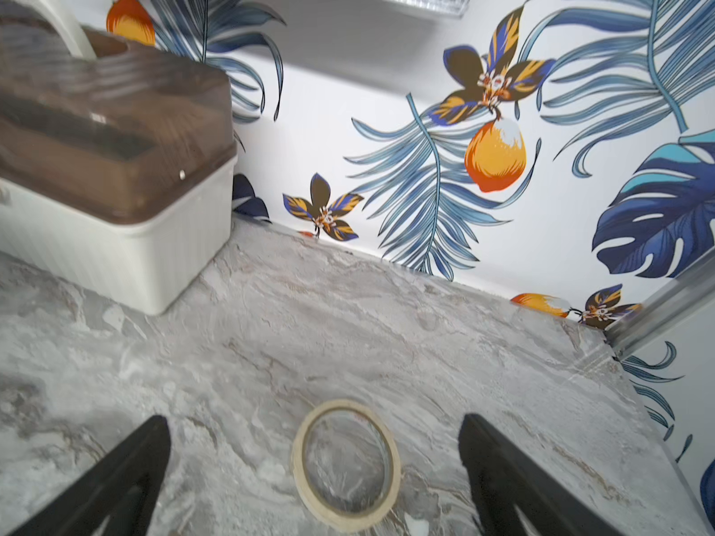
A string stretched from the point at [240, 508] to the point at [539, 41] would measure 508mm.
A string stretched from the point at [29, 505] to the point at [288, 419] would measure 197mm.
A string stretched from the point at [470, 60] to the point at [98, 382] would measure 501mm.
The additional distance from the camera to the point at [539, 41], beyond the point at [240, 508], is 112mm.
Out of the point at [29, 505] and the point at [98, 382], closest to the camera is the point at [29, 505].
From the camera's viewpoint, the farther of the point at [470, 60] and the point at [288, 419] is the point at [470, 60].
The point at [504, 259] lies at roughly 511mm from the camera.
